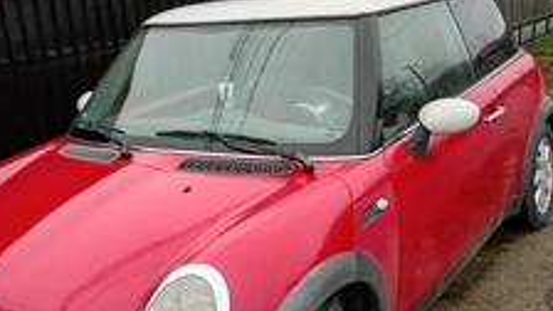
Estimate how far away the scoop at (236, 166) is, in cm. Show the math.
Edge pixels: (178, 165), (294, 168)
Real size ≈ 37.3 cm
Size in the image = √((294 − 178)² + (168 − 165)²) = 116 px
Focal length ≈ 710 px
Distance = focal length × real size ÷ size in the image = 710 × 37.3 ÷ 116 = 228.3 cm
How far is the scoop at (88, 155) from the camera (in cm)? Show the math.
Edge pixels: (59, 149), (118, 157)
Real size ≈ 22.5 cm
Size in the image = √((118 − 59)² + (157 − 149)²) = 60 px
Distance = focal length × real size ÷ size in the image = 710 × 22.5 ÷ 60 = 266.2 cm
